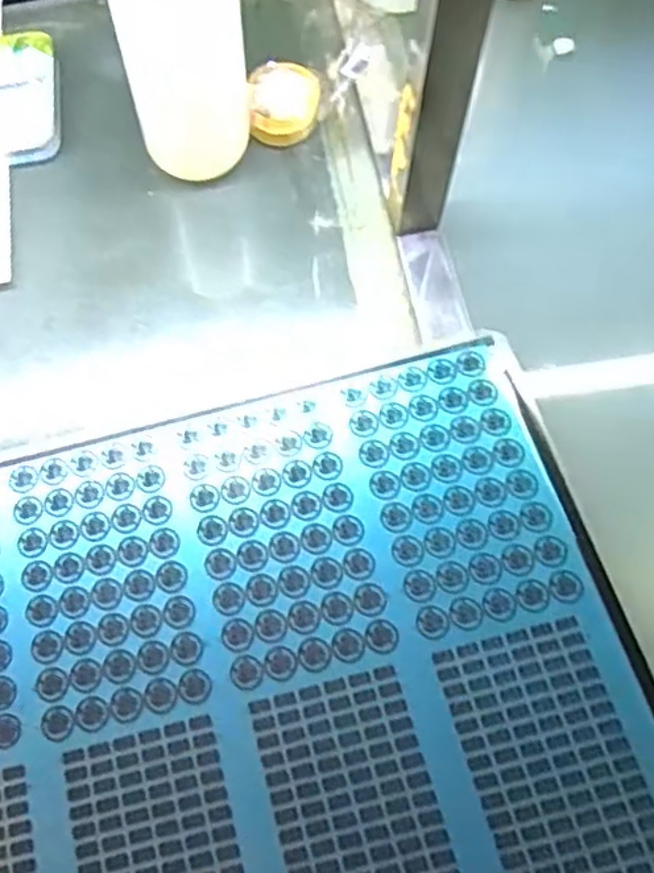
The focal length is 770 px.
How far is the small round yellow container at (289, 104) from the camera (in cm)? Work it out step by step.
Edge pixels: (283, 61), (283, 147)
Real size ≈ 5.9 cm
Size in pixels = 147 - 61 = 86 px
Depth = focal length * real size / size in pixels = 770 * 5.9 / 86 = 52.8 cm
